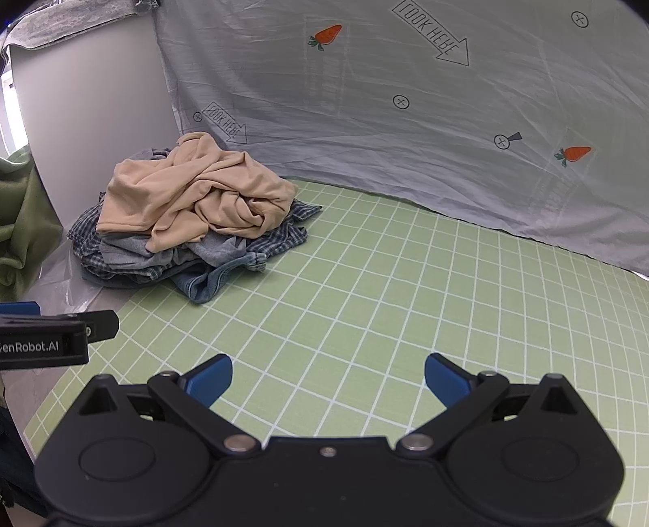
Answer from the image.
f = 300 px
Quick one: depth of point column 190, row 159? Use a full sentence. In camera coordinates, point column 190, row 159 has a depth of 16.4 inches.
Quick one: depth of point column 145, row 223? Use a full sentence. In camera coordinates, point column 145, row 223 has a depth of 13.0 inches.
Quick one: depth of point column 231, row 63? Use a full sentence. In camera coordinates, point column 231, row 63 has a depth of 19.6 inches.
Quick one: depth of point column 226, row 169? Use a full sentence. In camera coordinates, point column 226, row 169 has a depth of 15.7 inches.
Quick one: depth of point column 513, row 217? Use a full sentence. In camera coordinates, point column 513, row 217 has a depth of 18.6 inches.
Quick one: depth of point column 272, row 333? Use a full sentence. In camera coordinates, point column 272, row 333 has a depth of 13.2 inches.
